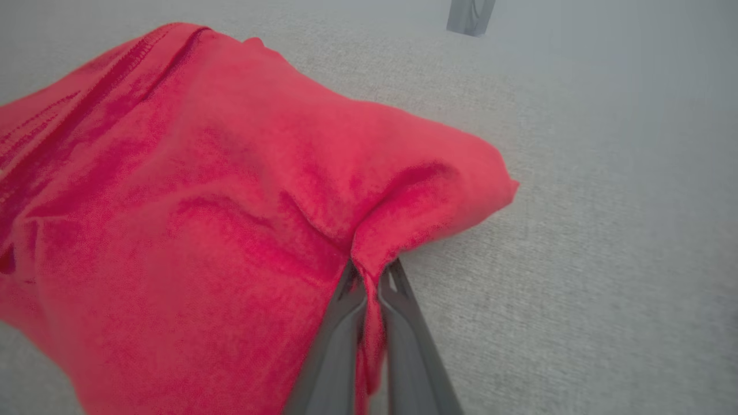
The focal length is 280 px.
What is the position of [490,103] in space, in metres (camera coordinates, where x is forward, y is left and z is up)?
(0.200, -0.087, 0.086)

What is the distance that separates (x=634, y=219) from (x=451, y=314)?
117 millimetres

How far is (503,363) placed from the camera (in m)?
0.112

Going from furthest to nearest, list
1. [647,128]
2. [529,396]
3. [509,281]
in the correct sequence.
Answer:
[647,128]
[509,281]
[529,396]

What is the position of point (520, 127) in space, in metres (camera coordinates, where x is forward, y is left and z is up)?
(0.186, -0.101, 0.064)

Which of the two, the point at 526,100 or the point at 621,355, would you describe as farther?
the point at 526,100

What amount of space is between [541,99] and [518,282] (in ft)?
0.496

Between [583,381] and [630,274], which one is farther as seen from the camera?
[630,274]

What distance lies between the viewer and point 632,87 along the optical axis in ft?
0.704

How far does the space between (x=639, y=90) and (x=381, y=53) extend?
0.206 meters

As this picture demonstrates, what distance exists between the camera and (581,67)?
8.94 inches

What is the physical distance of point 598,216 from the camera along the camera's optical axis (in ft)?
0.483

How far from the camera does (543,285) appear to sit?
0.418 ft

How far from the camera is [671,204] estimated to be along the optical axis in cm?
15.3

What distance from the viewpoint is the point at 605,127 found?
0.188 m

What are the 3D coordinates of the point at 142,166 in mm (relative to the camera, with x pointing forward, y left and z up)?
(155, 124, 32)

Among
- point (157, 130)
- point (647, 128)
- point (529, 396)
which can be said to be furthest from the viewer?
point (647, 128)

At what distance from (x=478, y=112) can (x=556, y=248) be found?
108mm

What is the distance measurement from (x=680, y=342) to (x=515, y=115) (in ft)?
0.499

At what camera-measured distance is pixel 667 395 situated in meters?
0.104

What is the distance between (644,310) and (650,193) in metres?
0.076

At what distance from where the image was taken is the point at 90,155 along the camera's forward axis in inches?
5.92

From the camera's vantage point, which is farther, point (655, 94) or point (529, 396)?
point (655, 94)
